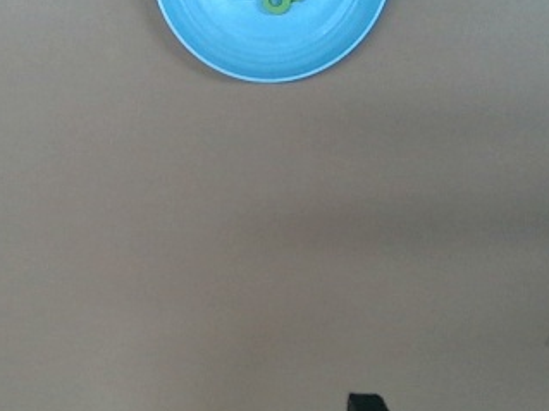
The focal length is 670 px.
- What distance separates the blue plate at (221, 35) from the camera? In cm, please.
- Approximately 57.2 centimetres.
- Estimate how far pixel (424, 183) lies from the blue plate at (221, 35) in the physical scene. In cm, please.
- About 22.9 centimetres.
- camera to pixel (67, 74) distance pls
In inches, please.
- Maybe 22.6 inches.
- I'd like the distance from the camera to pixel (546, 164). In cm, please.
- Around 63.8 centimetres.
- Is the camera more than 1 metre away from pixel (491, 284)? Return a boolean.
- False
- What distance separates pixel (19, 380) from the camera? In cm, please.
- The depth is 64.6 centimetres.
